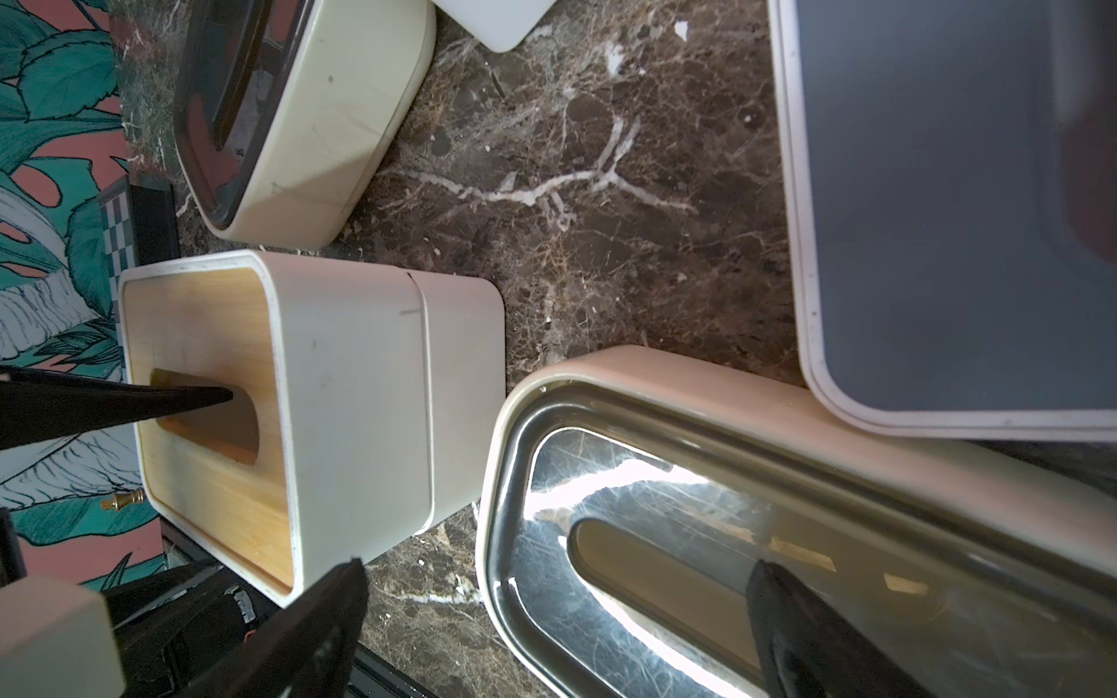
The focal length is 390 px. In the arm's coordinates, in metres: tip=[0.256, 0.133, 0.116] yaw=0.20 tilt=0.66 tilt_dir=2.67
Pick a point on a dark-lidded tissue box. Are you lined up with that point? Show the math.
Dark-lidded tissue box: at (696, 484)
Spot straight below the gripper: (618, 515)
Gap right in the image ≈ 0.025 m
Gap up in the image ≈ 0.015 m
Image right, in the arm's axes = (cos(yaw), sin(yaw)) = (cos(0.20), sin(0.20)) = (0.980, 0.199)
Image up, in the arm's axes = (-sin(yaw), cos(yaw)) = (-0.199, 0.980)
Move = gap right · image right + gap up · image up = 0.025 · (0.980, 0.199) + 0.015 · (-0.199, 0.980) = (0.022, 0.020) m
Goal = tip + move = (0.256, 0.133) + (0.022, 0.020) = (0.278, 0.153) m
Distance to move = √(0.022² + 0.020²) = 0.030 m
Lined up (within 0.02 m)? 0.030 ≥ 0.02, so no
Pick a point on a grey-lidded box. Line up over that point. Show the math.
Grey-lidded box: at (966, 212)
Spot straight below the gripper: (618, 515)
Gap right in the image ≈ 0.078 m
Gap up in the image ≈ 0.082 m
Image right, in the arm's axes = (cos(yaw), sin(yaw)) = (cos(0.20), sin(0.20)) = (0.980, 0.199)
Image up, in the arm's axes = (-sin(yaw), cos(yaw)) = (-0.199, 0.980)
Move = gap right · image right + gap up · image up = 0.078 · (0.980, 0.199) + 0.082 · (-0.199, 0.980) = (0.060, 0.096) m
Goal = tip + move = (0.256, 0.133) + (0.060, 0.096) = (0.316, 0.229) m
Distance to move = √(0.060² + 0.096²) = 0.113 m
Lined up before moving (within 0.02 m)? 0.113 ≥ 0.02, so no
